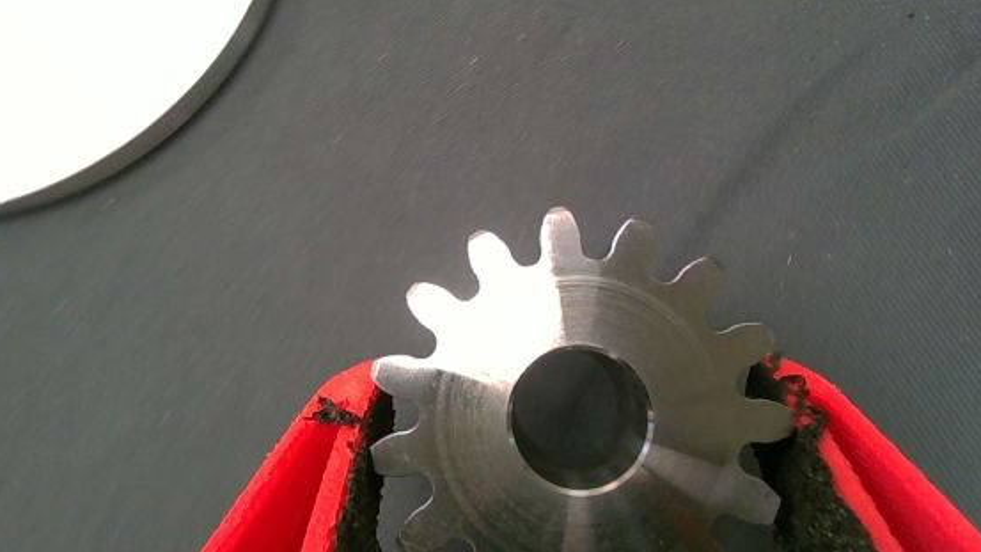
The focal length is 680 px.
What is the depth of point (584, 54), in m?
0.15
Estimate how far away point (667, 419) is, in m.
0.07
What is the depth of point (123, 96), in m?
0.14
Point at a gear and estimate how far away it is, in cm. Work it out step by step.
Position in the image: (593, 517)
Edges: (420, 420), (790, 428)
Size in pixels = sqrt((790 - 420)**2 + (428 - 420)**2) = 370 px
Actual size ~ 4.2 cm
Depth = focal length * actual size / size in pixels = 680 * 4.2 / 370 = 7.7 cm
